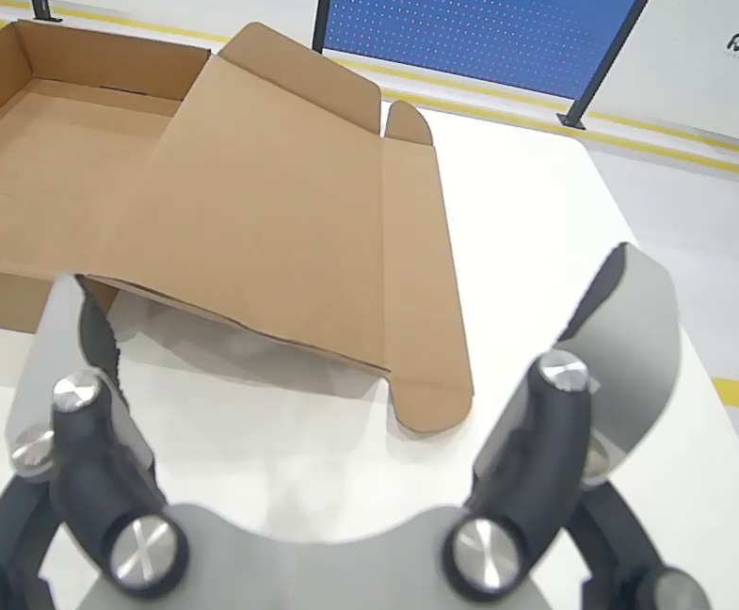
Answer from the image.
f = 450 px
* **point (x=231, y=469) range from camera:** 26.5 cm
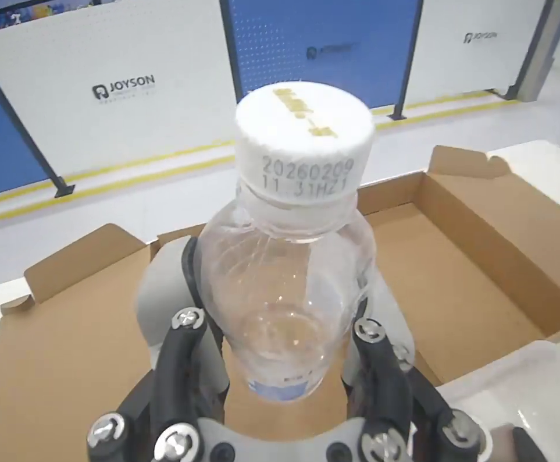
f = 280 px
* **point (x=425, y=74) range from camera:** 253.2 cm
